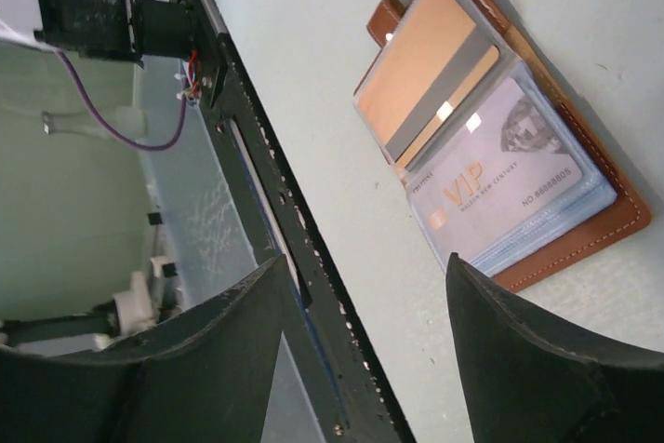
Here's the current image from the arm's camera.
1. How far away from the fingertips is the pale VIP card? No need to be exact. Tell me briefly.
79 millimeters from the fingertips.
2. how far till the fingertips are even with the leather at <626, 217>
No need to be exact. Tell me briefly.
13 millimeters forward.
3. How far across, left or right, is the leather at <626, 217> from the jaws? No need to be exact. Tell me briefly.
Approximately 97 millimeters right.
